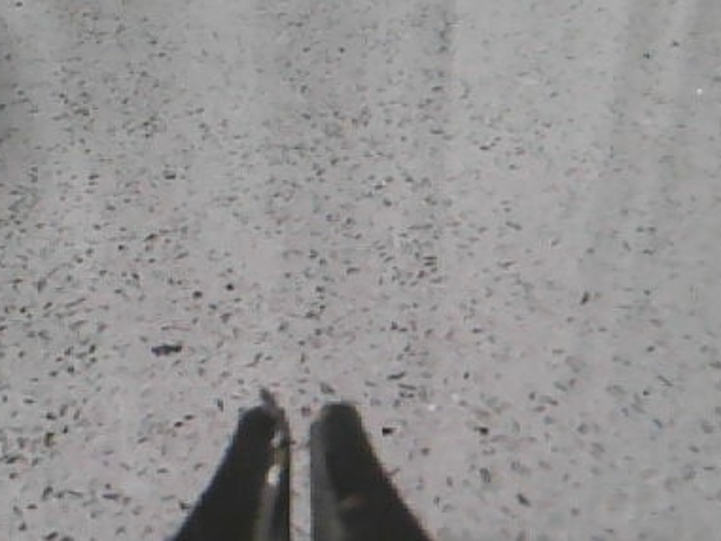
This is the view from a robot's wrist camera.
Prompt: Which is nearest the camera out of the spot at (42, 392) and the spot at (472, 252)?
Response: The spot at (42, 392).

Prompt: Which is nearer to the camera, would you say: the spot at (680, 515) or the spot at (63, 352)?
Response: The spot at (680, 515).

Prompt: What margin of depth does the spot at (708, 2) have over the spot at (116, 383)? Round it.
Response: 14cm.

Prompt: How far off is the spot at (672, 36) from whoever took this picture? Round it.
Response: 30cm.

